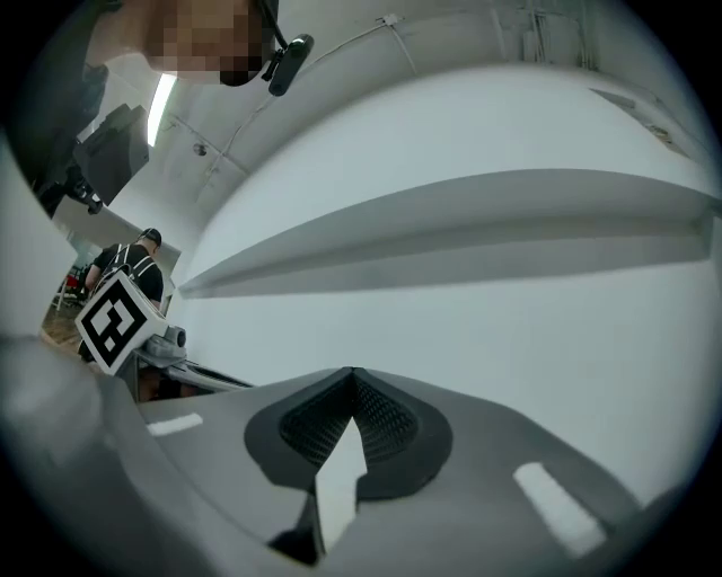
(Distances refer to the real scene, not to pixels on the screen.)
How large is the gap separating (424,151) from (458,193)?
17.8 cm

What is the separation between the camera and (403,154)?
404mm

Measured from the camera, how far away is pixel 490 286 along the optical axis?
0.339 m

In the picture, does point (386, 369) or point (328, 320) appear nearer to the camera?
point (386, 369)

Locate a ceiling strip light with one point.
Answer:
[159, 106]

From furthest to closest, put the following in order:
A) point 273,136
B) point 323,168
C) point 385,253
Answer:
point 273,136 → point 323,168 → point 385,253

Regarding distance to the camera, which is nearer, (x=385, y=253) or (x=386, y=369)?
(x=386, y=369)

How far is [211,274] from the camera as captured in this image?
1092 millimetres

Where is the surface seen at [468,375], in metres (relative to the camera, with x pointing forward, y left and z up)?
(0.300, -0.235, -0.189)

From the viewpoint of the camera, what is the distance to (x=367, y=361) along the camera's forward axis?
422 millimetres

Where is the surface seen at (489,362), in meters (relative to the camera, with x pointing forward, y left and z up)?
(0.289, -0.276, -0.159)

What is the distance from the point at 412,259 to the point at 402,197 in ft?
0.570

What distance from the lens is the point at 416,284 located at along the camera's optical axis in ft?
1.423

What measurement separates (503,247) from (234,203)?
6.820 ft

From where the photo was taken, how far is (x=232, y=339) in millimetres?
802

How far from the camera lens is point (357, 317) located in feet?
1.593

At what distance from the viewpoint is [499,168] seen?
25.0 cm

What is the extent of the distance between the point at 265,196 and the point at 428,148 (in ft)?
2.889
